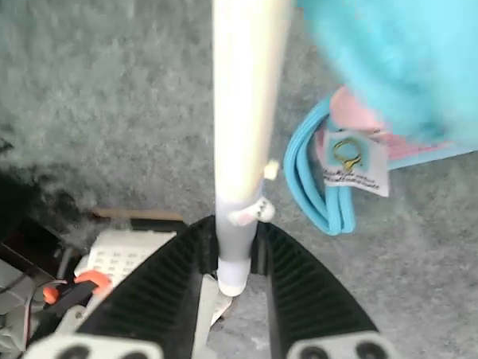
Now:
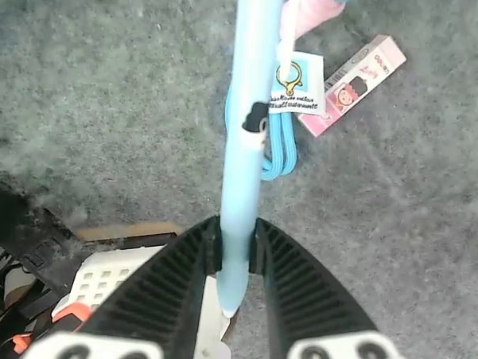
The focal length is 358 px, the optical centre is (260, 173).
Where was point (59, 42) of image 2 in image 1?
[45, 34]
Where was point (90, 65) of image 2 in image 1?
[82, 62]
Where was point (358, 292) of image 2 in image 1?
[360, 295]
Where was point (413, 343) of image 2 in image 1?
[409, 337]
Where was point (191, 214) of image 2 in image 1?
[197, 211]
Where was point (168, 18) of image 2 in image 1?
[165, 18]
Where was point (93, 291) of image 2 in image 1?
[107, 265]
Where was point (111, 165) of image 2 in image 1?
[116, 161]
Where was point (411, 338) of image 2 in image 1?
[408, 333]
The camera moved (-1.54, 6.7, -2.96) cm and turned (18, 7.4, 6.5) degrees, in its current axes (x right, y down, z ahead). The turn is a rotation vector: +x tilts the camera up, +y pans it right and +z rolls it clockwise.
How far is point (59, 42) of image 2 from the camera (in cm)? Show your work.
Match in image 1: (45, 34)
Lens distortion: small
With the camera's turn undone = (45, 34) rotated by (-18, -7.4, -6.5) degrees = (-16, 174)
Shift in y = 174 − 42 = 132 px
Pixels from centre = 174 − 173 = 1 px
Depth = (focal length × move down − pixels from centre × move ahead) ÷ shift = (358 × 6.7 − 1 × (-2.96)) ÷ 132 = (2398.6 − (-2.96)) ÷ 132 = 2401.56 ÷ 132 = 18.2 cm
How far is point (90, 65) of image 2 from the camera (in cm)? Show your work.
Match in image 1: (82, 62)
Lens distortion: small
With the camera's turn undone = (82, 62) rotated by (-18, -7.4, -6.5) degrees = (23, 198)
Shift in y = 198 − 65 = 133 px
Pixels from centre = 198 − 173 = 25 px
Depth = (focal length × move down − pixels from centre × move ahead) ÷ shift = (358 × 6.7 − 25 × (-2.96)) ÷ 133 = (2398.6 − (-74)) ÷ 133 = 2472.6 ÷ 133 = 18.6 cm
